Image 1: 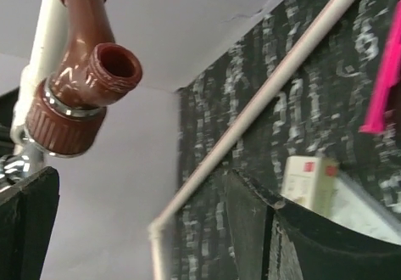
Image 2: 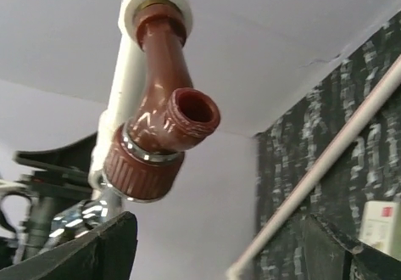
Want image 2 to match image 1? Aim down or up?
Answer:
down
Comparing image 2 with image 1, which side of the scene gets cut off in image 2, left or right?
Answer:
right
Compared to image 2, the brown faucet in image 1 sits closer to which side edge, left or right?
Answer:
left
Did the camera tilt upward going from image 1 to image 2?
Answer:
yes
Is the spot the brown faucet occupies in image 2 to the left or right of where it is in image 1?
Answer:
right
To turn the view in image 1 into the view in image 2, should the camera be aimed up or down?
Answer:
up
